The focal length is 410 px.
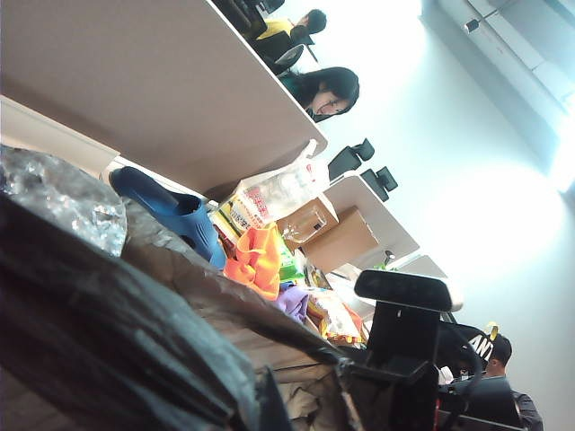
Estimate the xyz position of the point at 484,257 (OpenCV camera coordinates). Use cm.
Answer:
(213.5, 45.8, 461.4)

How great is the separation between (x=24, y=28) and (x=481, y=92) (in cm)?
549.3

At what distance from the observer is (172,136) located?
809 mm

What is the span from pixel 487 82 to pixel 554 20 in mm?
1093

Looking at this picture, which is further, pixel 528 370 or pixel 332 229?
pixel 528 370

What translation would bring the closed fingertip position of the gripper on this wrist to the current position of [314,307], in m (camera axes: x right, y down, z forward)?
(0.058, 0.198, 0.959)

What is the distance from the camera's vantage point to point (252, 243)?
0.93 meters

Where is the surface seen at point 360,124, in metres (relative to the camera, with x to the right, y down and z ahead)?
(0.893, -1.261, 5.556)

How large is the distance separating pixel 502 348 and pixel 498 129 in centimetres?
313.9

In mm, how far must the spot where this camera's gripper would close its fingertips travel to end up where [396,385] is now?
192

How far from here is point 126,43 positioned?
2.002 feet

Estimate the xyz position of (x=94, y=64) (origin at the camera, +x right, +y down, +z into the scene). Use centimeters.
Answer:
(-30.4, -23.1, 62.1)

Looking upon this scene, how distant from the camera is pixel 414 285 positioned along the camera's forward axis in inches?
11.67

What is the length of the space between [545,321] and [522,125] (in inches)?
88.80

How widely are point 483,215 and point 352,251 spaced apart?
12.507 ft

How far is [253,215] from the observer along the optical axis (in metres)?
0.94

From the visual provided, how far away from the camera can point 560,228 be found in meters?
4.45

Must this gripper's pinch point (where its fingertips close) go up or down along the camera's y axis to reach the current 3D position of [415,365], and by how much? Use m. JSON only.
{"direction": "down", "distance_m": 0.060}

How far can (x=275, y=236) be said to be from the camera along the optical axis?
0.97m

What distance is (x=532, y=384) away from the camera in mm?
4165

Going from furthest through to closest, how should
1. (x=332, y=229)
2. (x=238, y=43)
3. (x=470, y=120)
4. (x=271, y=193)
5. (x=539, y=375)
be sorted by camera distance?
1. (x=470, y=120)
2. (x=539, y=375)
3. (x=332, y=229)
4. (x=271, y=193)
5. (x=238, y=43)

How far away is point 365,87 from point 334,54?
0.62 meters

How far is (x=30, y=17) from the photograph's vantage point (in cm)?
52.9

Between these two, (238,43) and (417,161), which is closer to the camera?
(238,43)

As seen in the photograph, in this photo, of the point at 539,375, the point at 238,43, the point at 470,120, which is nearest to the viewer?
the point at 238,43

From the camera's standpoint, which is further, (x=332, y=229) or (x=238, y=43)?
(x=332, y=229)

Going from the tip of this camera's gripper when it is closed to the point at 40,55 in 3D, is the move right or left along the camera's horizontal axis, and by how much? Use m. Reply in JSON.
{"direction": "left", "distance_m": 0.350}
